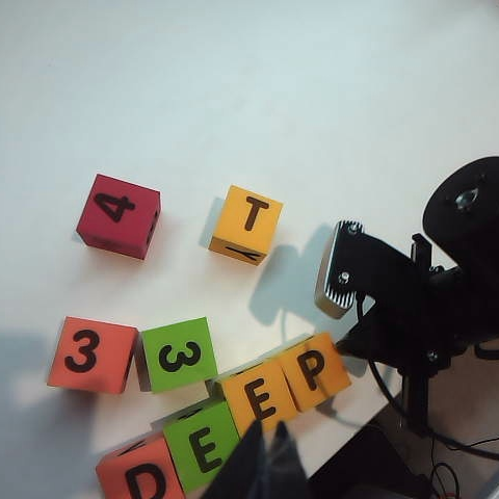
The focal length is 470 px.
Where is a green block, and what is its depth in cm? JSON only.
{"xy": [178, 348], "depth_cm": 37.3}
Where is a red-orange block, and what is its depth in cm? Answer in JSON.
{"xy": [139, 470], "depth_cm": 34.6}
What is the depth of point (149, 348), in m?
0.37
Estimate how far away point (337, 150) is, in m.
0.51
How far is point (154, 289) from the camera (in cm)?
42.6
